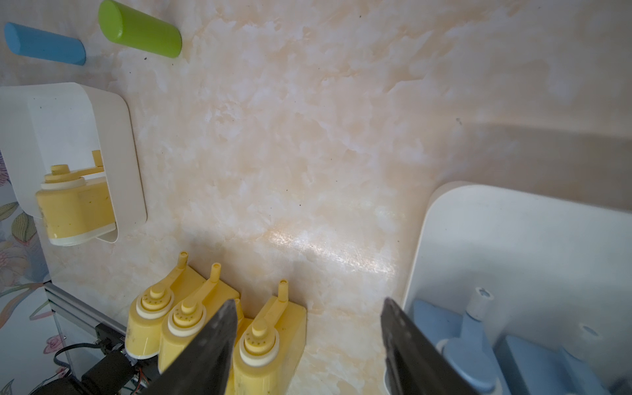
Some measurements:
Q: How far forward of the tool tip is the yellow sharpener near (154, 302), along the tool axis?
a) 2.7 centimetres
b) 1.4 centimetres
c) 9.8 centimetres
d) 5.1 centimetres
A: c) 9.8 centimetres
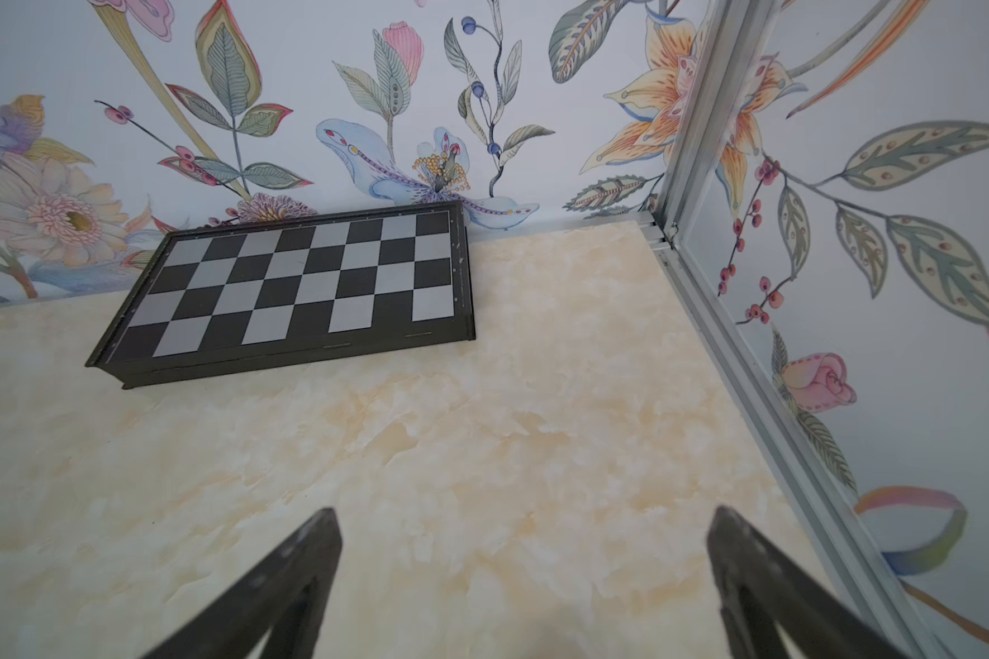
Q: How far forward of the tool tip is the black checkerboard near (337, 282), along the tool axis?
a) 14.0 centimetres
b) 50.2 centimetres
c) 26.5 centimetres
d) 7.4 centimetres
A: c) 26.5 centimetres
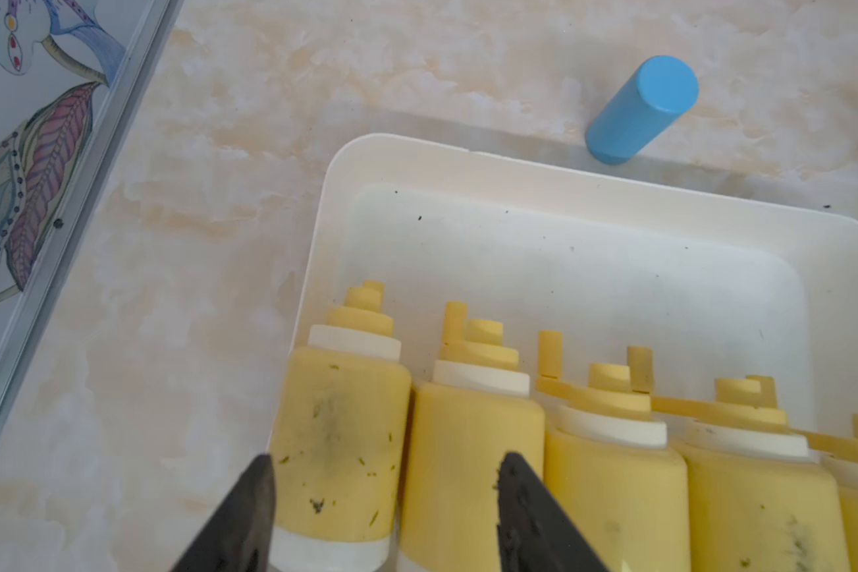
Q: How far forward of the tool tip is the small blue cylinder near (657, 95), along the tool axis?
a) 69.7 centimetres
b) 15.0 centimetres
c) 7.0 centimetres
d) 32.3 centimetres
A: b) 15.0 centimetres
